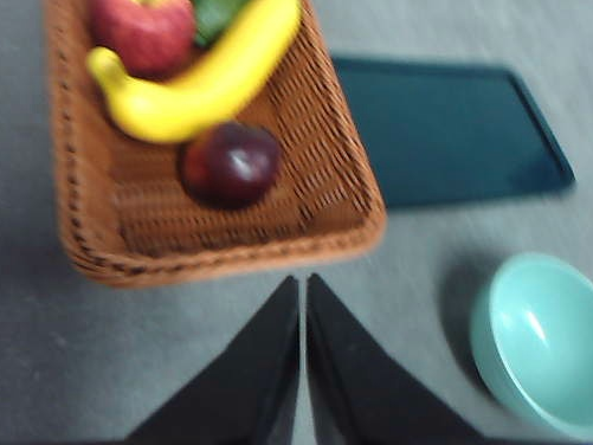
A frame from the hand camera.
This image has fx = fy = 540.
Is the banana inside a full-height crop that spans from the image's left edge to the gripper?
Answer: Yes
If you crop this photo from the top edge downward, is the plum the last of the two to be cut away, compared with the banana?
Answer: Yes
